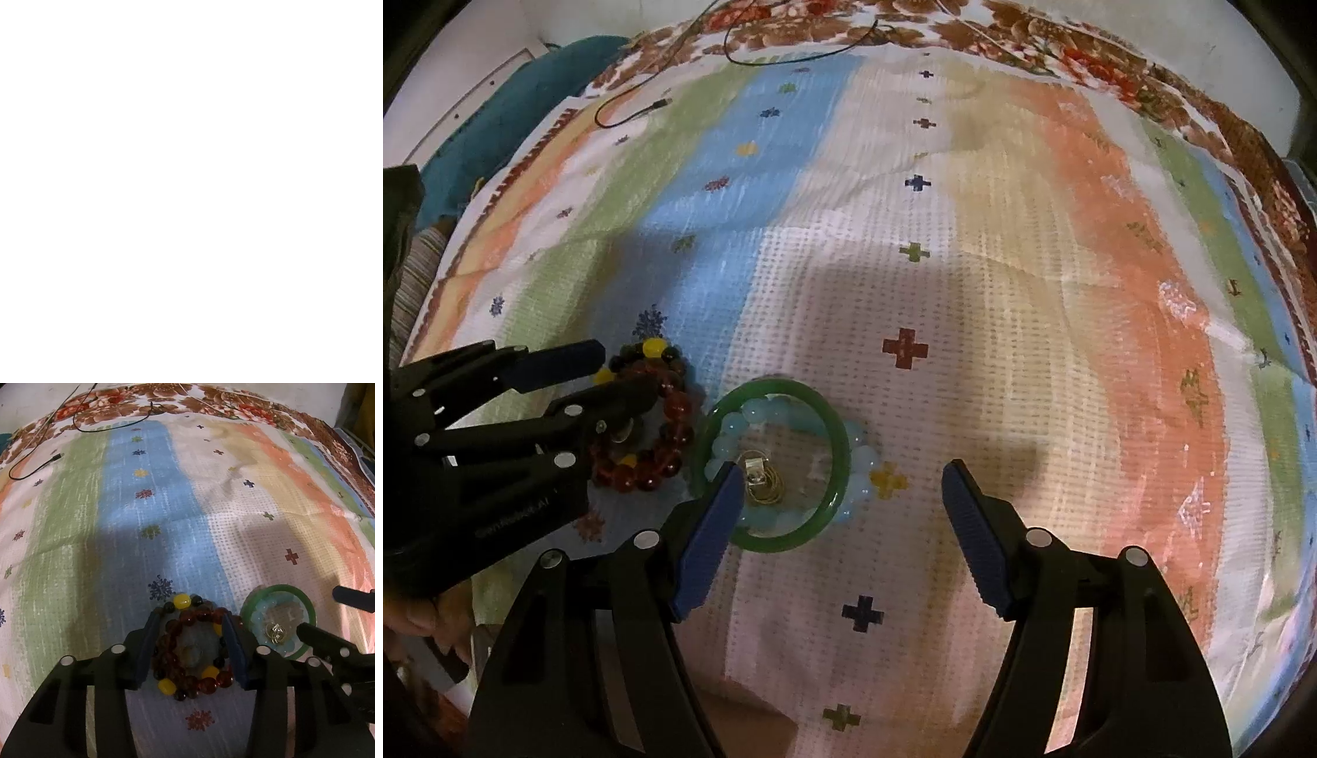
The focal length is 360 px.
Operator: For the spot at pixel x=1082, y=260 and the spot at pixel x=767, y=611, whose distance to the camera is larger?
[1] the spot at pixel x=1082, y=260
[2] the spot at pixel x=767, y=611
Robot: 1
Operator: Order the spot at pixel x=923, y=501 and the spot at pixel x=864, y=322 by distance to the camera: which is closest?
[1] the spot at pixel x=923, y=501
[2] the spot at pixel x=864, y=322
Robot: 1
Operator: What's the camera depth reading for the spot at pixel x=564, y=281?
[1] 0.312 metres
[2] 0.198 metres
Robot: 2
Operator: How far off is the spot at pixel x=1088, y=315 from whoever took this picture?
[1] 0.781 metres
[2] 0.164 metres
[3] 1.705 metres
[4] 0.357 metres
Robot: 2
